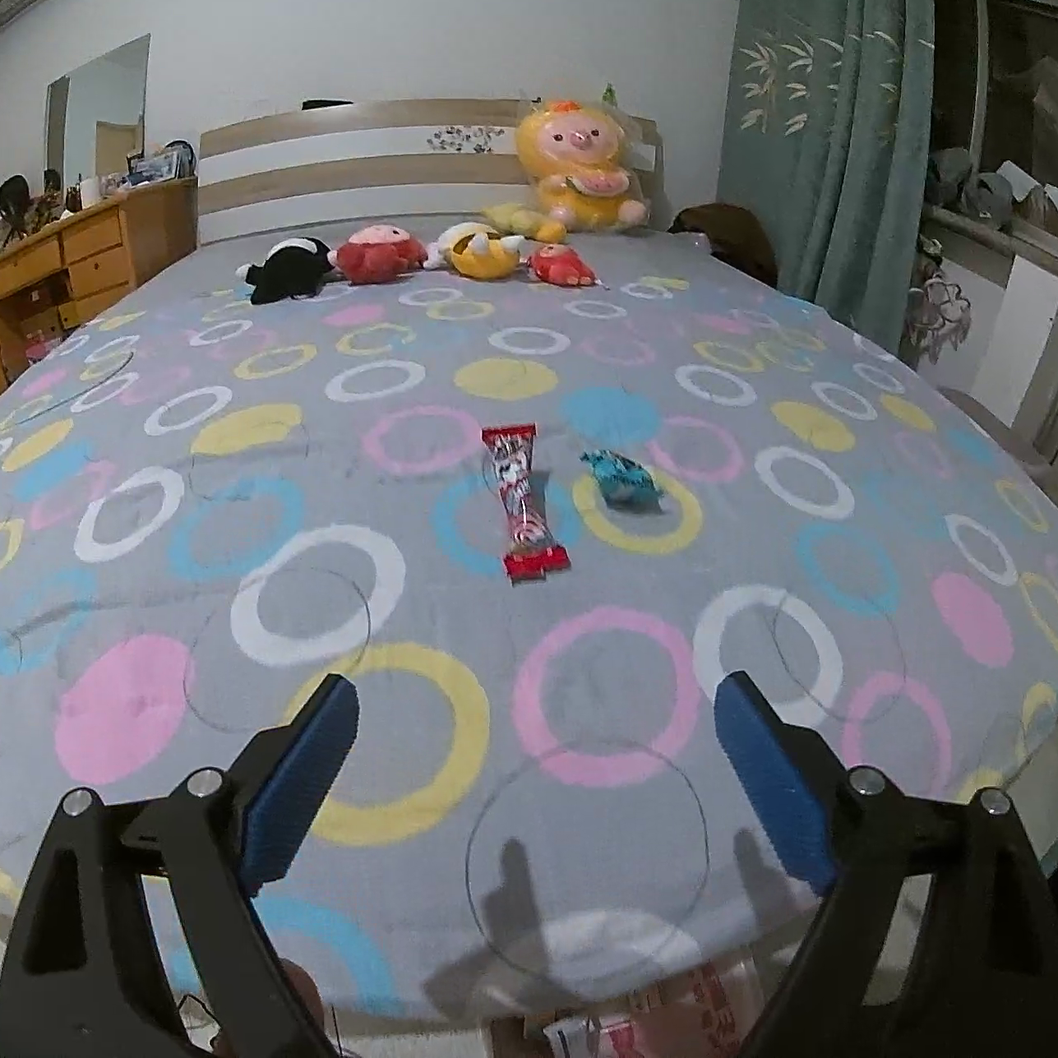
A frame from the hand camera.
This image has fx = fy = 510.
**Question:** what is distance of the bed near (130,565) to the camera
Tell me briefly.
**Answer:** I'd say 27.4cm.

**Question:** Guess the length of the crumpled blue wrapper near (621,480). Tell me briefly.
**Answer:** About 5.6cm, I think.

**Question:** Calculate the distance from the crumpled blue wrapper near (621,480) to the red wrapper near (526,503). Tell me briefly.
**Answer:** Just about 7.7cm.

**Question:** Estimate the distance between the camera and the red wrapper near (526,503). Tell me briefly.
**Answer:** Roughly 31.3cm.

